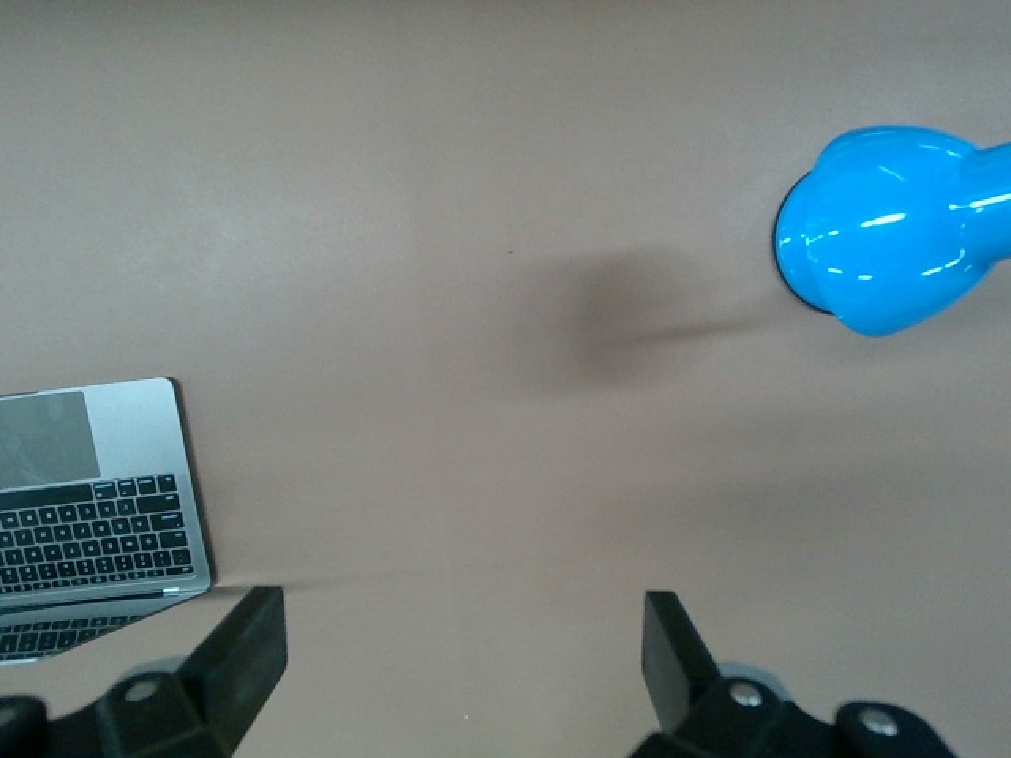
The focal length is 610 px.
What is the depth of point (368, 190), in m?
0.551
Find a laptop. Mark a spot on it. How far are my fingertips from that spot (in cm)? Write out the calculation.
Where the fingertips would meet: pixel (469, 604), depth: about 16.4 cm
Laptop: pixel (103, 544), depth: about 58.6 cm
Ahead = object depth - fingertip depth = 58.6 - 16.4 = 42.2 cm
Right of the fingertips: about -38.2 cm
Down from the fingertips: about 9.8 cm
Total distance = sqrt(ahead^2 + right^2 + down^2) = sqrt(42.2^2 + (-38.2)^2 + 9.8^2) = 57.8 cm
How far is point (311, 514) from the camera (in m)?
0.590
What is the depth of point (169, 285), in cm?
56.2
